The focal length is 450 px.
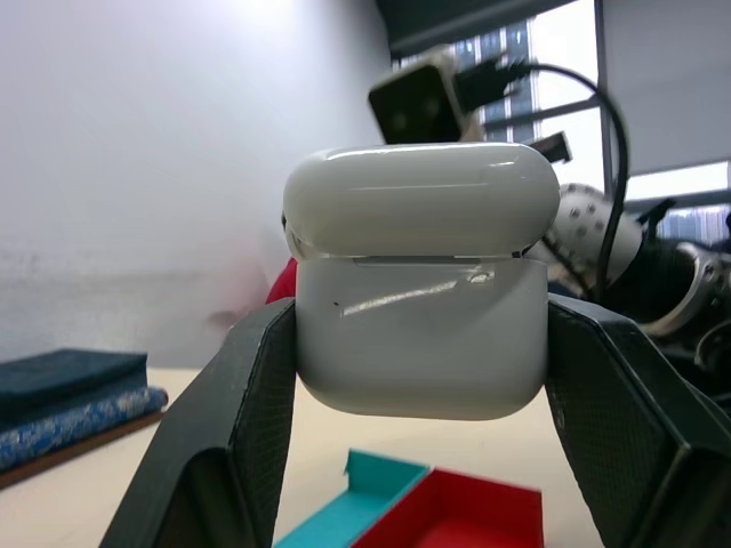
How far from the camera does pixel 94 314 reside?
34.90 inches

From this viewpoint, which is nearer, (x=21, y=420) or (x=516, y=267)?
(x=516, y=267)

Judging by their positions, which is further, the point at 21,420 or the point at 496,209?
the point at 21,420

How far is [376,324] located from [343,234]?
1.9 centimetres

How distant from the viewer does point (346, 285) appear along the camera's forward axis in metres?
0.091

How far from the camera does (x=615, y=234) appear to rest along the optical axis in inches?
10.59

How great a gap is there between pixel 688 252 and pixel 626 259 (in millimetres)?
44

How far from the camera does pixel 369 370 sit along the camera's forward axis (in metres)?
0.089

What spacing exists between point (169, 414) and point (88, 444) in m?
0.557

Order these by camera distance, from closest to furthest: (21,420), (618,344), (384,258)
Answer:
1. (618,344)
2. (384,258)
3. (21,420)

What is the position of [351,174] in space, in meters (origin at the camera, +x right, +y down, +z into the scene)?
(-0.002, -0.019, 0.084)

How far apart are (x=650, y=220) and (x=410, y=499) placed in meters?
0.241

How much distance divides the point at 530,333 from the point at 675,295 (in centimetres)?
26.4

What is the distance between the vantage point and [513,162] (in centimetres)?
8.1

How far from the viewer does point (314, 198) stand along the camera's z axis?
0.278ft

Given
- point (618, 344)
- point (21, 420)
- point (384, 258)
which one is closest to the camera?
point (618, 344)

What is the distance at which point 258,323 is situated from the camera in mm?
88

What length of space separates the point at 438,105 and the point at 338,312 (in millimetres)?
174

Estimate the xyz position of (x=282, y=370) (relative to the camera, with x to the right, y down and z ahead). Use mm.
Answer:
(-15, 18, 86)

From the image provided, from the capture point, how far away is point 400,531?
10.71 inches

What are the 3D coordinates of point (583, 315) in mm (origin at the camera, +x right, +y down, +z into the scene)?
(40, 7, 81)

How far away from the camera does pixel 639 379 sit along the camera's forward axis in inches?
2.50
